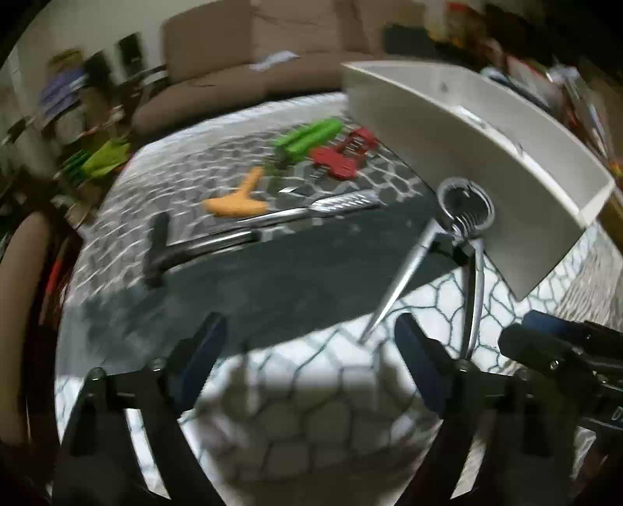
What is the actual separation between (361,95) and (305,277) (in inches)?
11.58

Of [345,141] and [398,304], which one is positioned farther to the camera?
[345,141]

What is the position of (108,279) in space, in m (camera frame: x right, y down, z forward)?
(-0.230, 0.032, 0.201)

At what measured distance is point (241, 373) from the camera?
0.147 metres

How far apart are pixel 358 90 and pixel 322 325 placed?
33.8 cm

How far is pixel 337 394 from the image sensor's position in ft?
0.442

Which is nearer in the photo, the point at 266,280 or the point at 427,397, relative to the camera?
the point at 427,397

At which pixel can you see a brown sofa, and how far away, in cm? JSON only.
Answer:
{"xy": [252, 62], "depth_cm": 101.7}

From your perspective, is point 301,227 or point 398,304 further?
point 301,227

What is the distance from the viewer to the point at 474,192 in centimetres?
16.8

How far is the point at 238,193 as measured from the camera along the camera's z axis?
241 millimetres

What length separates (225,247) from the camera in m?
0.215

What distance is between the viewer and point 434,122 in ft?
0.628

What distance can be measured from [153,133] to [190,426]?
108.3cm

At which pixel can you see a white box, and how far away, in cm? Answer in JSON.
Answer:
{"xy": [460, 132], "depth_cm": 16.5}

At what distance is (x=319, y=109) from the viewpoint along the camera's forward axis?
1.343ft

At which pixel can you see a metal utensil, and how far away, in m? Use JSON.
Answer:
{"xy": [335, 205], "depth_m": 0.232}

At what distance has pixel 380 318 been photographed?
0.163 metres

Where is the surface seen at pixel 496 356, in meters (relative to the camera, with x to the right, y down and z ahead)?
(0.144, 0.081, 0.131)

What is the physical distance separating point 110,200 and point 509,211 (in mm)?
527
